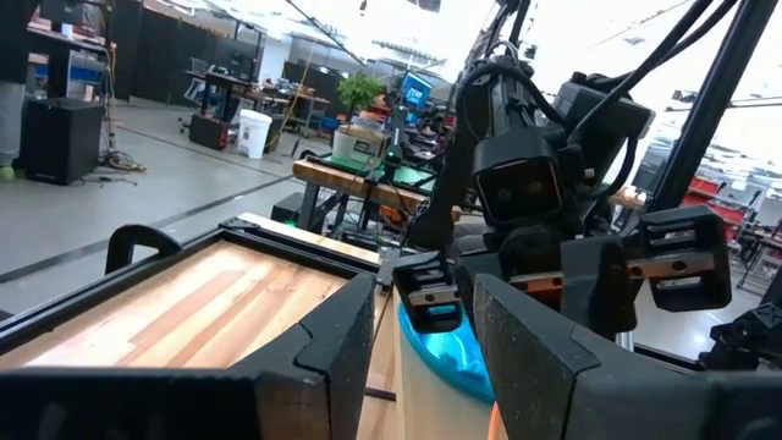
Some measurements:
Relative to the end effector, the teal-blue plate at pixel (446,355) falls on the right.
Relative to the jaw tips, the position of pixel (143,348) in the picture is lower.
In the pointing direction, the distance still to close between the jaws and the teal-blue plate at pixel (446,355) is 5.2 in.
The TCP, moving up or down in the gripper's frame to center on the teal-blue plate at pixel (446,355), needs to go 5.0 in down.
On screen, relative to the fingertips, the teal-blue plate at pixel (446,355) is lower.
